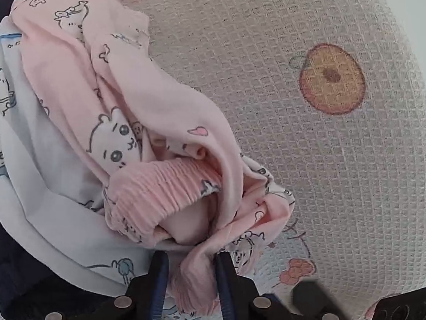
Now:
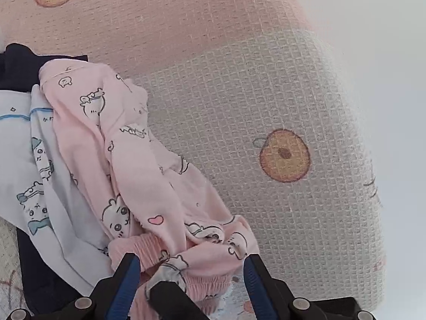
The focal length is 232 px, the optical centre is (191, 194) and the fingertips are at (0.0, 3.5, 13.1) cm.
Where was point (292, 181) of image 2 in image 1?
[343, 113]
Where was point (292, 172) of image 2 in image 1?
[343, 101]
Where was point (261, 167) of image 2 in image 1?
[302, 94]
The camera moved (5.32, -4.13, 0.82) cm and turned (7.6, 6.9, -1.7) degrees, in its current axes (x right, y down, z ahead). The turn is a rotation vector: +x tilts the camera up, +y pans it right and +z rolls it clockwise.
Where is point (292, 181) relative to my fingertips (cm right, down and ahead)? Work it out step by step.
Same point in image 1: (343, 113)
Lens distortion: too large to triangulate
Depth by eye ≈ 24.5 cm
Right of the camera ≈ 11.4 cm
Down from the camera ≈ -1.5 cm
From the fingertips = (right, down, depth) - fingertips = (11.4, -1.5, 24.5) - (0.0, 3.5, 13.1) = (11.4, -5.0, 11.4) cm
Between the fingers? no
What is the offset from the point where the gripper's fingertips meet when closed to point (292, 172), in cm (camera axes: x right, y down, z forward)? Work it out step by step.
Same point in image 1: (343, 101)
Lens distortion: too large to triangulate
Depth by eye ≈ 24.0 cm
Right of the camera ≈ 11.2 cm
Down from the camera ≈ -2.5 cm
From the fingertips = (right, down, depth) - fingertips = (11.2, -2.5, 24.0) - (0.0, 3.5, 13.1) = (11.2, -6.0, 10.9) cm
Between the fingers? no
